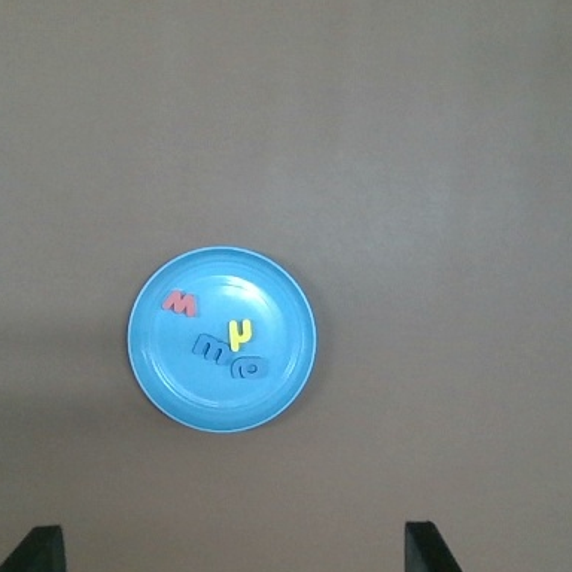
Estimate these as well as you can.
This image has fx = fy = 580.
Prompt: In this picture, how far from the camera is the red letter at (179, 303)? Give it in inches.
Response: 24.3 inches

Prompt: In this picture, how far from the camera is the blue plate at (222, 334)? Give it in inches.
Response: 24.6 inches

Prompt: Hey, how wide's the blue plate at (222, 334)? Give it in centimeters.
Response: 19.7 centimeters

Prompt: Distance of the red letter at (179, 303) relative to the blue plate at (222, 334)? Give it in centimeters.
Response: 5.7 centimeters

